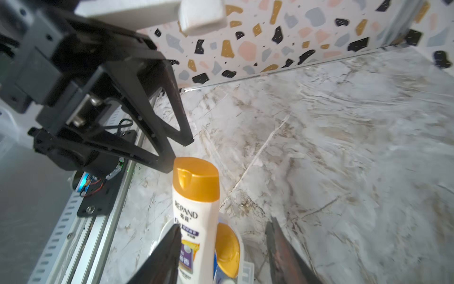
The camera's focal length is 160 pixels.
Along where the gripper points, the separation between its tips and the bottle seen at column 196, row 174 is 0.024 m.
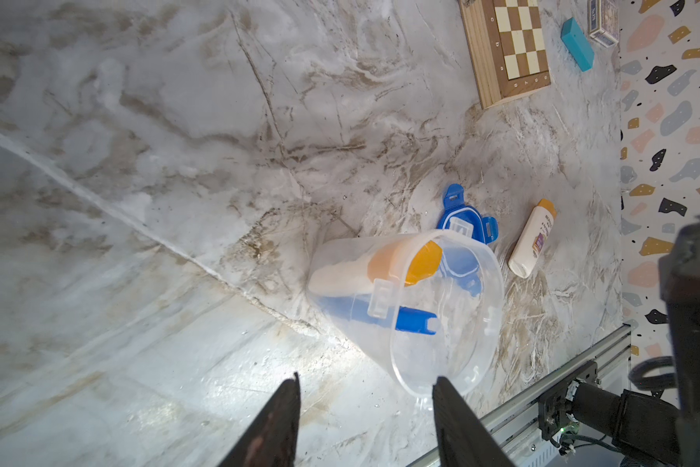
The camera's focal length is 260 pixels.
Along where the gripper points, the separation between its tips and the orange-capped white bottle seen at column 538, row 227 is 0.291 m.
